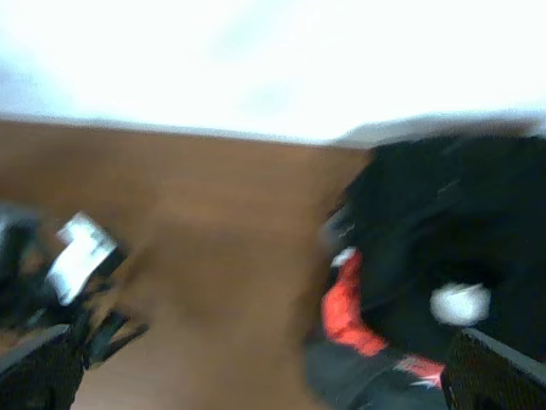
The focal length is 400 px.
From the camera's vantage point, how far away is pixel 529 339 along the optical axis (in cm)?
30.0

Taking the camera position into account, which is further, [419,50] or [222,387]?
[222,387]

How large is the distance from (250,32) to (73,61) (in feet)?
0.985

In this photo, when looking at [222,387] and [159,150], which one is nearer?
[222,387]

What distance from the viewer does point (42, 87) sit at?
2.169ft

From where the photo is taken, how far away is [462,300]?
0.310 metres

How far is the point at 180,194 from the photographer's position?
1.936ft

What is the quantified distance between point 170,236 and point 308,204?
0.205 metres

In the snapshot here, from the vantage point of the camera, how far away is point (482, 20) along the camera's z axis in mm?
329

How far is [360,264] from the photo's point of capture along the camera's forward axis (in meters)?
0.368

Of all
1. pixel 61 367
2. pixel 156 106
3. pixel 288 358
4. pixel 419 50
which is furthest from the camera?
pixel 156 106

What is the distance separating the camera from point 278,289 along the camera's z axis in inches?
19.53

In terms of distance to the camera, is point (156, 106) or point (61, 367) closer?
point (61, 367)

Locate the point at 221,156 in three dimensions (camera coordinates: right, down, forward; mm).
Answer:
(-78, -73, 597)

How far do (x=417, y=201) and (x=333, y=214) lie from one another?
0.168 m

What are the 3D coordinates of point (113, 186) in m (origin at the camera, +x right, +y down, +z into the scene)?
(-0.257, -0.030, 0.631)

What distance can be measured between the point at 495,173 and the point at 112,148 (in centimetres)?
56.7

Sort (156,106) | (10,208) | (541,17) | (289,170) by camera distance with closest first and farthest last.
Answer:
1. (541,17)
2. (10,208)
3. (289,170)
4. (156,106)

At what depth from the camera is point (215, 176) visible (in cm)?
58.7

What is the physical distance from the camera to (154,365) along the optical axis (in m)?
0.500

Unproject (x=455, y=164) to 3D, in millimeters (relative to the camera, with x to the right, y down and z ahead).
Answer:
(165, -37, 361)

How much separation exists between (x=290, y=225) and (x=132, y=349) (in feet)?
0.871

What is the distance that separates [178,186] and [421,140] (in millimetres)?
356
